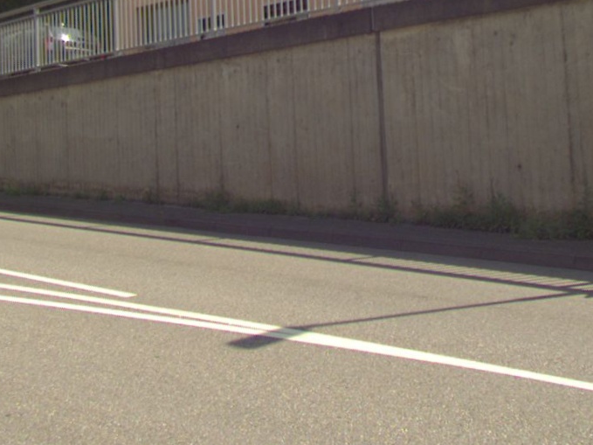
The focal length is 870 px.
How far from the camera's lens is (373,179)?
11.4m

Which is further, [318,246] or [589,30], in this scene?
[318,246]

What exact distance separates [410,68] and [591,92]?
7.64 feet

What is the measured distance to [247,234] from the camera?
37.3 feet

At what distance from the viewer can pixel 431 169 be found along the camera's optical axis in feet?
35.4

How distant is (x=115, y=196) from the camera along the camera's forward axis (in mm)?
14887

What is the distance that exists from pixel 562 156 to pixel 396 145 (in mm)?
2196

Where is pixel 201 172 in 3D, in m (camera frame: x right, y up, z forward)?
(-1.47, 0.76, 13.48)

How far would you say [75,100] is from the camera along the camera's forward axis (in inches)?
609

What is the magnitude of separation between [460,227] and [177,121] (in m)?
5.30

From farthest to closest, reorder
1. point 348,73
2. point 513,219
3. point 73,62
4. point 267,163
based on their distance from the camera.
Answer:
1. point 73,62
2. point 267,163
3. point 348,73
4. point 513,219

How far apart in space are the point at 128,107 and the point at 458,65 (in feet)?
20.6

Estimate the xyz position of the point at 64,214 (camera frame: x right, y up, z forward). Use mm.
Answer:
(-3717, 143, 13983)

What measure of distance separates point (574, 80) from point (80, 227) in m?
7.34

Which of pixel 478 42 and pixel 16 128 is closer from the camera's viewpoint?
pixel 478 42

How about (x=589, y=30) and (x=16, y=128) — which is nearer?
(x=589, y=30)

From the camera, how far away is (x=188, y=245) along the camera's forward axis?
1074 cm

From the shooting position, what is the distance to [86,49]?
49.7 feet

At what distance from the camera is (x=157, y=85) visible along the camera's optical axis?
14.0 metres

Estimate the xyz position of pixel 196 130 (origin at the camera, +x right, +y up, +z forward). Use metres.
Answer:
(-1.56, 1.39, 13.47)

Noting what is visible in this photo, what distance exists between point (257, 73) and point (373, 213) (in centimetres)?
279

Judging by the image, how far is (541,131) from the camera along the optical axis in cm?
982

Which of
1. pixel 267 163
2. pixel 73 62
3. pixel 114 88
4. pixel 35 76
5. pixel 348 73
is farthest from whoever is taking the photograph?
pixel 73 62
